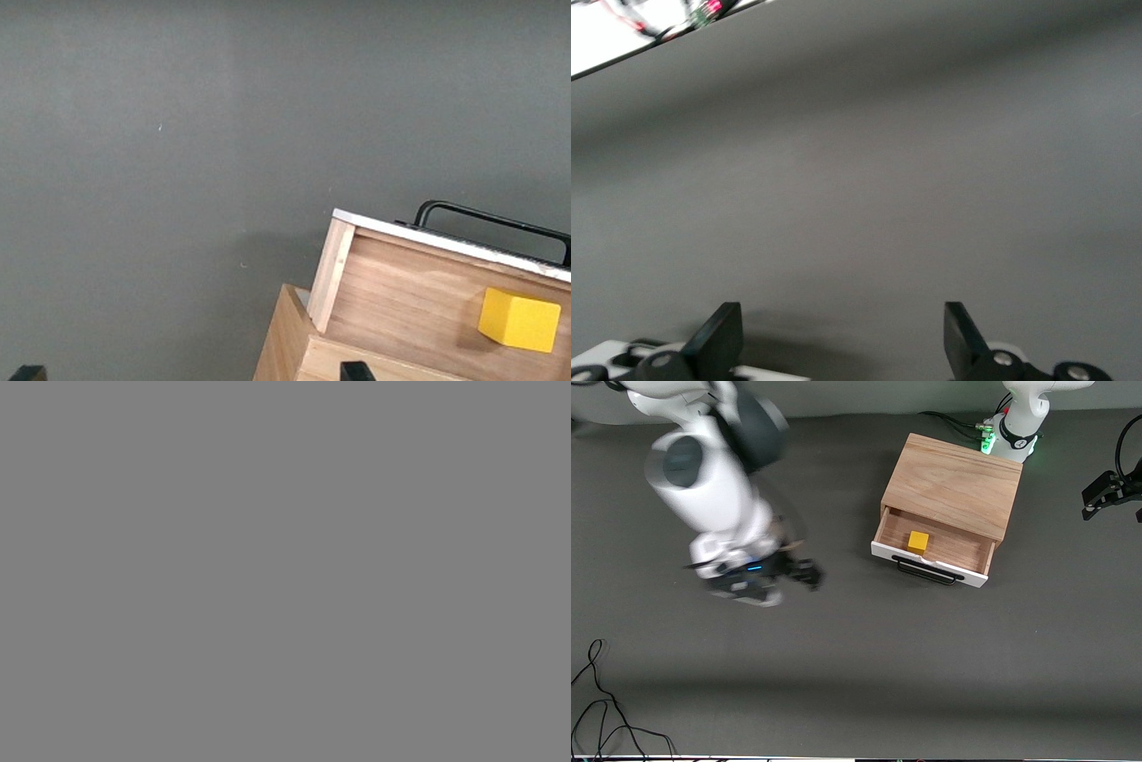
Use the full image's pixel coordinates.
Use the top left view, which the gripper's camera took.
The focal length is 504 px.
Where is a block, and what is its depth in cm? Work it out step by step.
Location: (519, 319)
Edge pixels: (511, 347), (524, 296)
Span in the image = √((524 − 511)² + (347 − 296)²) = 53 px
Real span ≈ 5.1 cm
Depth = focal length × real span / span in the image = 504 × 5.1 / 53 = 48.5 cm
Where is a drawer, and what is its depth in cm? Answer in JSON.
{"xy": [456, 290], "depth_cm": 52.0}
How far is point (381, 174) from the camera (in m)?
0.64
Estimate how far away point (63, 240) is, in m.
0.64
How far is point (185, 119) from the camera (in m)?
0.63
